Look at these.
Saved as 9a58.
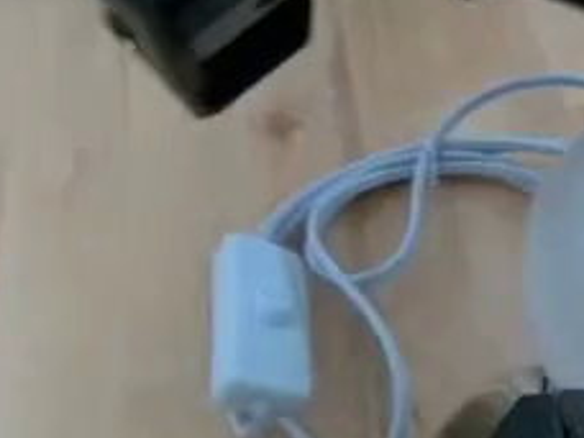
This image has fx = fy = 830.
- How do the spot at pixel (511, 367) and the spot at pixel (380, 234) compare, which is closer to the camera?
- The spot at pixel (511, 367).
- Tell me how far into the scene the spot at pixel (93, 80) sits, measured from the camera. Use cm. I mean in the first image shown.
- 36.4cm.
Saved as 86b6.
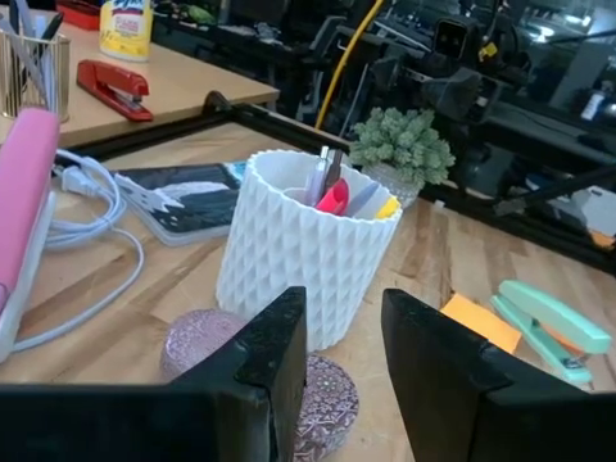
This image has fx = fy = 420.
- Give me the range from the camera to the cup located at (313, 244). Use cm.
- 26.2cm.
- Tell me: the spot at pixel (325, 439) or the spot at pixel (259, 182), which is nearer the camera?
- The spot at pixel (325, 439).
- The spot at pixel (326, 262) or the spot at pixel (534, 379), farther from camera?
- The spot at pixel (326, 262).
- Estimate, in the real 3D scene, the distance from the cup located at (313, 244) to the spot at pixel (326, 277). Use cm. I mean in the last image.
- 2.7cm.
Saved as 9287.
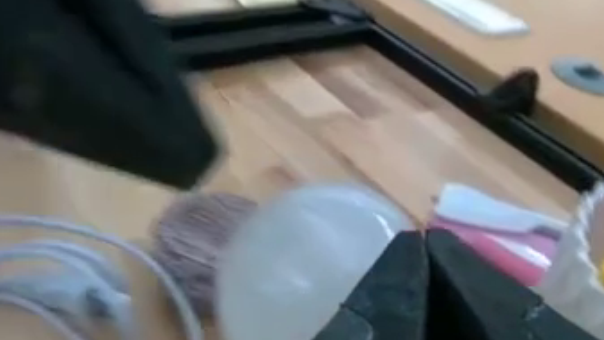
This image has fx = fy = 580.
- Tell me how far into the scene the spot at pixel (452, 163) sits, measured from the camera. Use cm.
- 42.9cm.
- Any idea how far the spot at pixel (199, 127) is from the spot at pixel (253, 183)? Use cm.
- 26.2cm.
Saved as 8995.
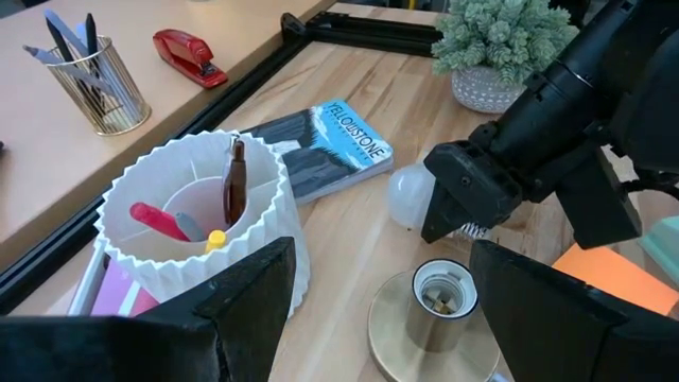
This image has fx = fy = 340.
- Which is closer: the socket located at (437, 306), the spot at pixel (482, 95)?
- The socket located at (437, 306).
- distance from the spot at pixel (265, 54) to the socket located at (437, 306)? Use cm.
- 55.7cm.
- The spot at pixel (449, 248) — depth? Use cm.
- 31.0cm.
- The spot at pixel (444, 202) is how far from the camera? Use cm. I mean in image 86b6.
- 72.2cm.
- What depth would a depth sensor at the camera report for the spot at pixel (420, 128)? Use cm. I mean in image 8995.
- 43.0cm.
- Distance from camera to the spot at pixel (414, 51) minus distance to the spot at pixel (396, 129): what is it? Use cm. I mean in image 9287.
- 8.7cm.
